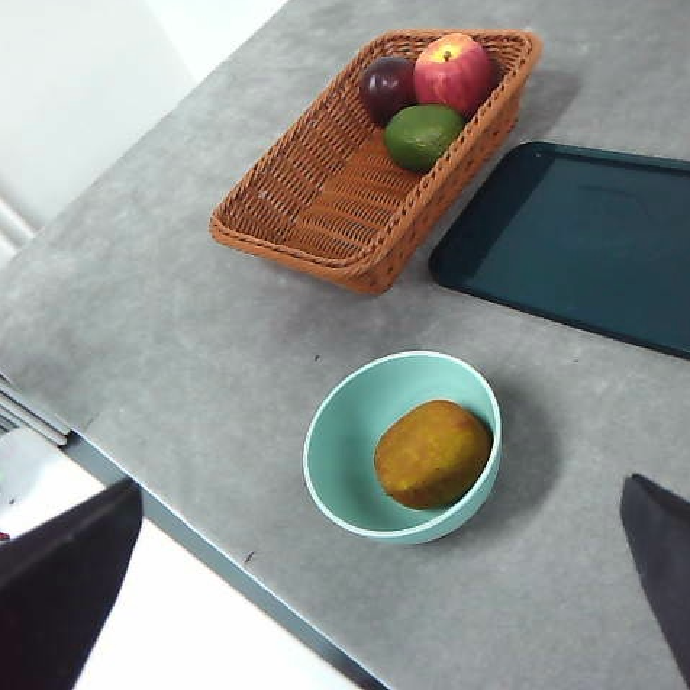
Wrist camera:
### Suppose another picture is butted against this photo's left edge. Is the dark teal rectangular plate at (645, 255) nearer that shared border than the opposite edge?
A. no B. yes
A

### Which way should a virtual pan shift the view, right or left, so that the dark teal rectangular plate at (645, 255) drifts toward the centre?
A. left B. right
B

